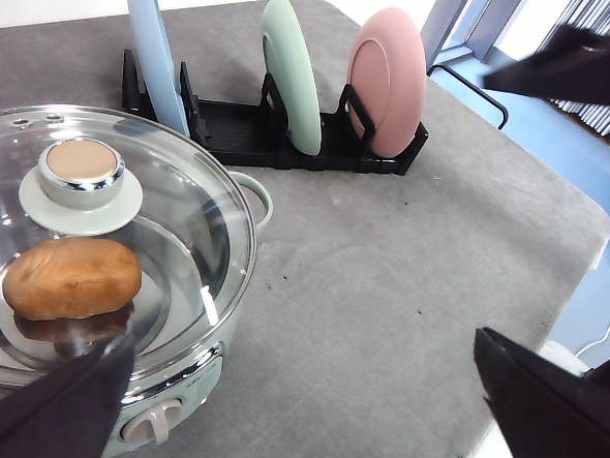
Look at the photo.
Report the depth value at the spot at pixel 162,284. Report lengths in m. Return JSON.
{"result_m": 0.435}

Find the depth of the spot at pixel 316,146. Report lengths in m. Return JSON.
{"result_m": 0.621}

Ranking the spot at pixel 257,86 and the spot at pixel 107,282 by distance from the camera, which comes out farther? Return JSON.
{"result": "spot at pixel 257,86"}

